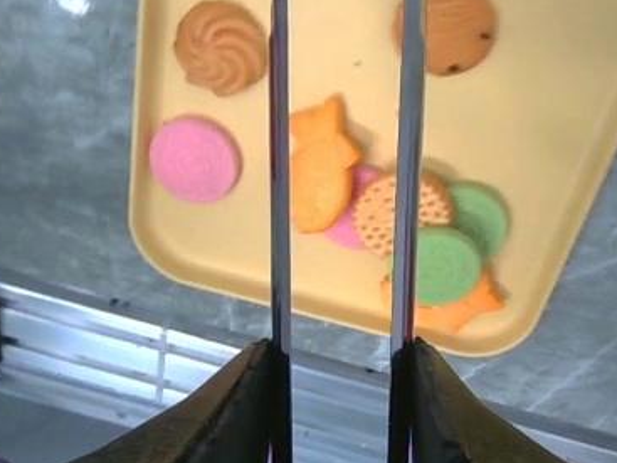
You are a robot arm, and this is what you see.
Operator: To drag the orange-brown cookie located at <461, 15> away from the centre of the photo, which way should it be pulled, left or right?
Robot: right
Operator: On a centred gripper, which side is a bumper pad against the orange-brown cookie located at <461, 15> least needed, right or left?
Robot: left
